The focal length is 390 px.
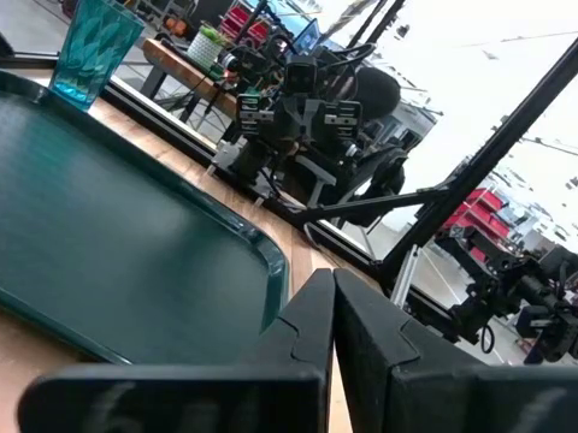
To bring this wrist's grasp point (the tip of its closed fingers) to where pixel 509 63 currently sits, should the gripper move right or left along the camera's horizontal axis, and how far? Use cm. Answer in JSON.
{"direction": "right", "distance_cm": 258.7}

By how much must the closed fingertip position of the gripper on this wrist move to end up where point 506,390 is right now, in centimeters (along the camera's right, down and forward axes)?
(0.7, -0.4, -7.4)

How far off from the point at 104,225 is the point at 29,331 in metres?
0.159

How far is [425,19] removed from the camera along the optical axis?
198.30 inches

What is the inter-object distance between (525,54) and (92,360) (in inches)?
211.52

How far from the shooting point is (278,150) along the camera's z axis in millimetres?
732

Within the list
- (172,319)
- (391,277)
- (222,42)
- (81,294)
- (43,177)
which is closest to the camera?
(81,294)

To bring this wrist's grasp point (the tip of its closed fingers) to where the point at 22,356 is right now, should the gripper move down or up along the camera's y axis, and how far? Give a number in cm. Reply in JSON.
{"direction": "down", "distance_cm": 6.7}

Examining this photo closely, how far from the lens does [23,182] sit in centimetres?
38.2

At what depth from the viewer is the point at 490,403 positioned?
1.40 inches

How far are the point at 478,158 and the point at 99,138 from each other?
661mm

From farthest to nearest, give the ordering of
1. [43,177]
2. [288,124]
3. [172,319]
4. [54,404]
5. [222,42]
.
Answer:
1. [222,42]
2. [288,124]
3. [43,177]
4. [172,319]
5. [54,404]

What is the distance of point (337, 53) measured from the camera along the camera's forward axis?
685mm

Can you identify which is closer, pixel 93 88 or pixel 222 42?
pixel 93 88

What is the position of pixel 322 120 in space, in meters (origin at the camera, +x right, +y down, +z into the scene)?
(0.051, -0.145, 0.592)

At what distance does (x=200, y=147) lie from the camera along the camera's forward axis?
0.793m

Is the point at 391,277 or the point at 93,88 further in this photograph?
the point at 391,277

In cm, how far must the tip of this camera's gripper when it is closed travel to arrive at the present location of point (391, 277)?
75.6

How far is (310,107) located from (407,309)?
1.590 feet

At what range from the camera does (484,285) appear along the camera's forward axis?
0.865 meters

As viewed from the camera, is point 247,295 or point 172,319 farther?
point 247,295

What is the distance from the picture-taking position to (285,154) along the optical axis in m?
0.727

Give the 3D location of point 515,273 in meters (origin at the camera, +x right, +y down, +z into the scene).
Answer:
(0.498, 0.125, 0.835)

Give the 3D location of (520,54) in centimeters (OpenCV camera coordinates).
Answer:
(268.1, -187.4, 440.0)

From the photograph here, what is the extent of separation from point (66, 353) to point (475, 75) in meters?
5.407

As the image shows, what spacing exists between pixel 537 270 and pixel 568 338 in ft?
0.523

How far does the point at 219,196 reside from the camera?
67.6 centimetres
